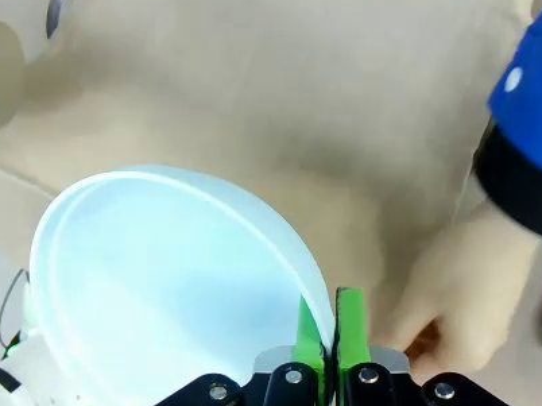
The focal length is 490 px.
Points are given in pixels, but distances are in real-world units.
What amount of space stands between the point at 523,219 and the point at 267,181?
229 mm

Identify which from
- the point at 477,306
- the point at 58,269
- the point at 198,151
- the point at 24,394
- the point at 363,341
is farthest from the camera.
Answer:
the point at 24,394

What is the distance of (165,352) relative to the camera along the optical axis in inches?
7.43

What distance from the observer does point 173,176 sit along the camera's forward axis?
0.451ft

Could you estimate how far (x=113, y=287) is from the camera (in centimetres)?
18.0

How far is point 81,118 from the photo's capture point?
0.467m

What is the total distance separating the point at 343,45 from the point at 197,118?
5.62 inches

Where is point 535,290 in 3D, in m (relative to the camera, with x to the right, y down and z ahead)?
(0.225, 0.077, 0.372)

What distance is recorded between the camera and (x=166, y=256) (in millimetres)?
174

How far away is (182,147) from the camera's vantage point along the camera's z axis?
1.434 ft

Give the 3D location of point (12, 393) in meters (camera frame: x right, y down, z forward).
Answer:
(-0.317, 0.228, 0.506)

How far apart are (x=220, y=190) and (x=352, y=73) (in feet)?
0.915

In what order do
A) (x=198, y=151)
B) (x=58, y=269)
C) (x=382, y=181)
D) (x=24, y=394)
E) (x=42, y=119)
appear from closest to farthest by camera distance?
(x=58, y=269)
(x=382, y=181)
(x=198, y=151)
(x=42, y=119)
(x=24, y=394)

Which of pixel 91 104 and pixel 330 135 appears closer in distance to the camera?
pixel 330 135

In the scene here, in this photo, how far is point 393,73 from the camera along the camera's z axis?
1.230ft

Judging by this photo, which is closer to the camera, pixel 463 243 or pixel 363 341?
pixel 363 341

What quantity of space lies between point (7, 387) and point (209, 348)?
46.6cm

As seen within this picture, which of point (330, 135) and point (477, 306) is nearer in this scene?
point (477, 306)

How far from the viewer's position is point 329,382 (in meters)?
0.129

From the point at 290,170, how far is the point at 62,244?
0.870 feet

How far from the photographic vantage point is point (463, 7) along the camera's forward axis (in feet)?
1.122

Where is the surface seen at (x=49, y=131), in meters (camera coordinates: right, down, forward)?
(-0.238, -0.074, 0.483)

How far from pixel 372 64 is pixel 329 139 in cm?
7.2
